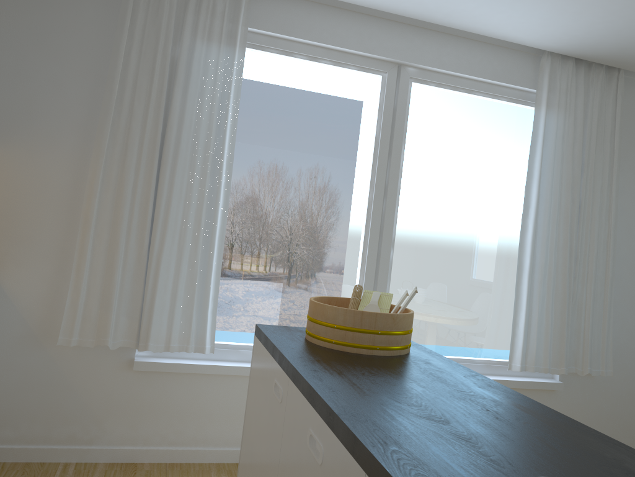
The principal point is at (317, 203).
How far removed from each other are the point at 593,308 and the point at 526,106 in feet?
4.71

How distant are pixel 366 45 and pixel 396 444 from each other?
276cm

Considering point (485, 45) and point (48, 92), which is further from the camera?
point (485, 45)

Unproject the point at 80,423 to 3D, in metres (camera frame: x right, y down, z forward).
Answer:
(-1.24, 1.15, 2.88)

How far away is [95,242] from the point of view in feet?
9.39

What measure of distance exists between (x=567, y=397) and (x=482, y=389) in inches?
104

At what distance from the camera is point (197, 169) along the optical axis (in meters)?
2.98

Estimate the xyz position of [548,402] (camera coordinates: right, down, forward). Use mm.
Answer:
(1540, 1324, 3658)

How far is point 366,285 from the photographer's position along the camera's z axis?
3.39m

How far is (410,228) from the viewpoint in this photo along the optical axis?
3.52 meters

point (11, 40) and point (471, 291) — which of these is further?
point (471, 291)

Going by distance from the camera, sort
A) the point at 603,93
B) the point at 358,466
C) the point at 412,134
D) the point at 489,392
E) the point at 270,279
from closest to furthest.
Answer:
the point at 358,466
the point at 489,392
the point at 270,279
the point at 412,134
the point at 603,93

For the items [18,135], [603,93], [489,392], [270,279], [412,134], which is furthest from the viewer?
[603,93]

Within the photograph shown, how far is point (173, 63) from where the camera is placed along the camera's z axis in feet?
9.94

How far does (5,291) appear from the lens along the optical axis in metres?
2.80

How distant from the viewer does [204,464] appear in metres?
3.02

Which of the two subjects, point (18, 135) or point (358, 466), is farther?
point (18, 135)

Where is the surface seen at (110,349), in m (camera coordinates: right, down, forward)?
(-1.11, 0.78, 2.93)

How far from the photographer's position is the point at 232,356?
3160 millimetres

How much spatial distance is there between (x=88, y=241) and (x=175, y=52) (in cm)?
112

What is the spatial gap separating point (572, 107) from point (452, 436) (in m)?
3.18

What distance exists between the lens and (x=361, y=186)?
11.3 ft

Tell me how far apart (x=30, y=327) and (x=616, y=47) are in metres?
3.76
